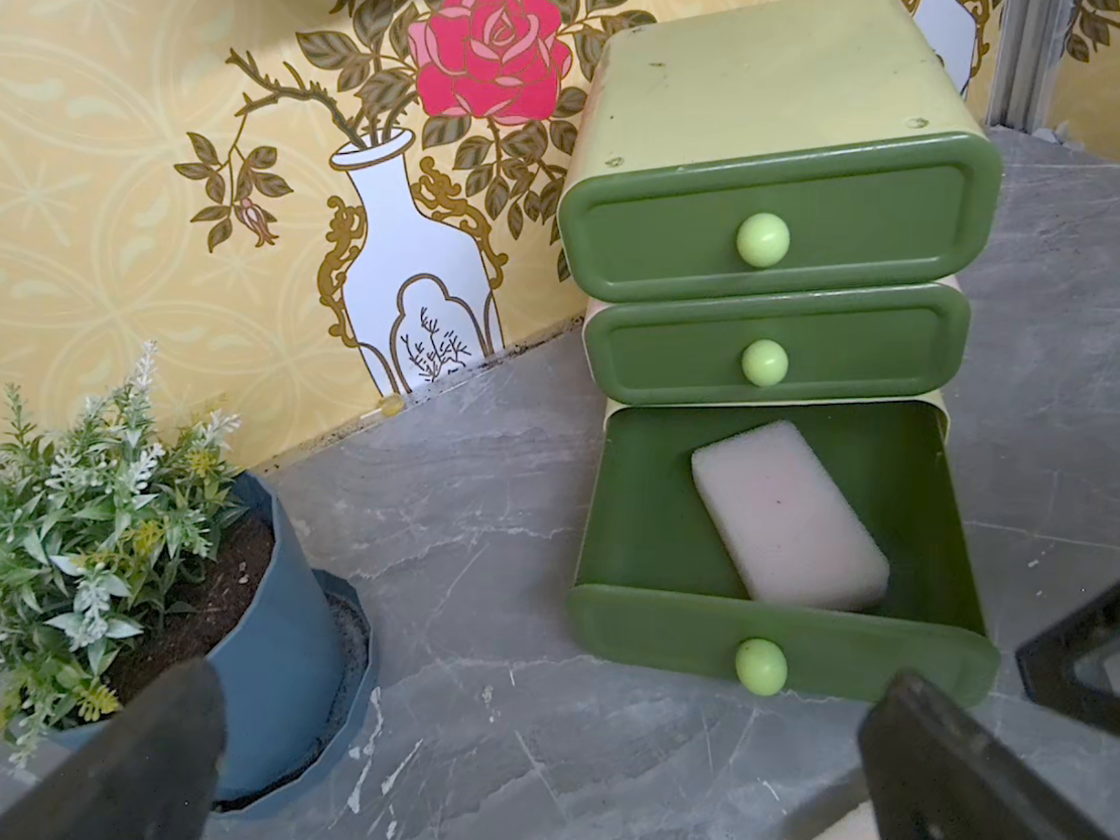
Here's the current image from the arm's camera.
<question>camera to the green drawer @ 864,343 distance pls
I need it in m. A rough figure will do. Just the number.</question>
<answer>0.34</answer>
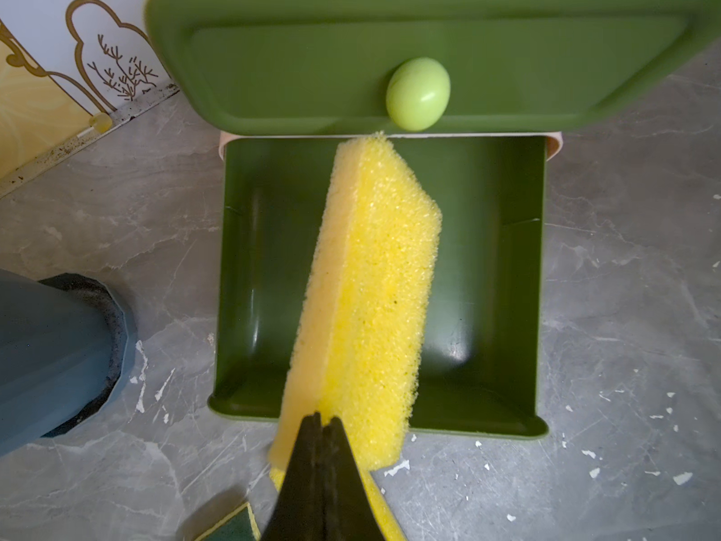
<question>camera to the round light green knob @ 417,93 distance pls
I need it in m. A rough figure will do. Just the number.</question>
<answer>0.11</answer>
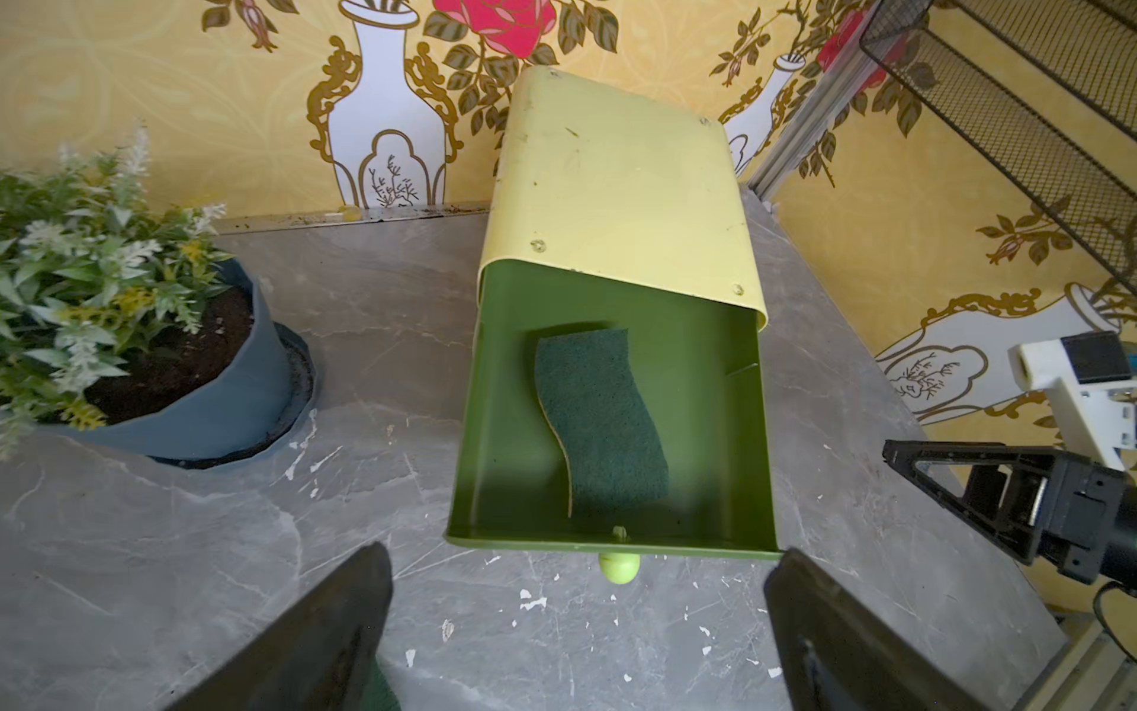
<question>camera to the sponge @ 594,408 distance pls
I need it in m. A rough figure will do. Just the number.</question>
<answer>0.26</answer>
